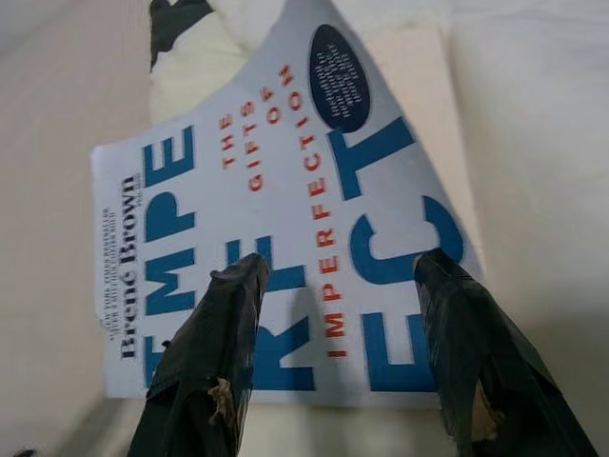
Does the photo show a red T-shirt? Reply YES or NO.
NO.
